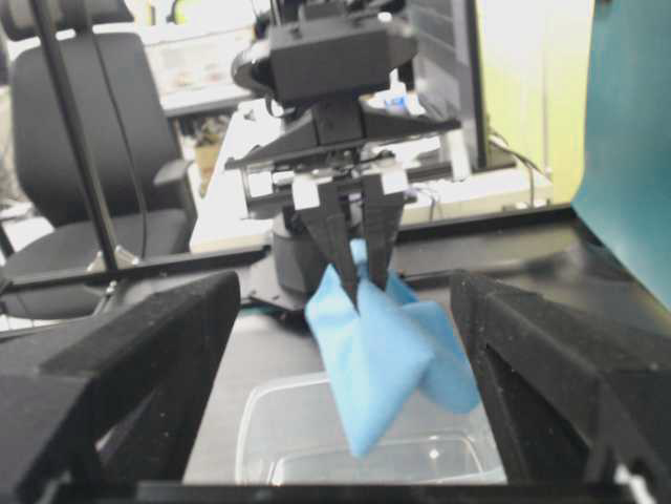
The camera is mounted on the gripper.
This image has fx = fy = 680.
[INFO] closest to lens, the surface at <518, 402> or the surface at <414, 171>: the surface at <518, 402>
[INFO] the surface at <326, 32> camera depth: 37.0 centimetres
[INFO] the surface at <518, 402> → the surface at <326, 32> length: 28.9 centimetres
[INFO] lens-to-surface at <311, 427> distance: 53.9 centimetres
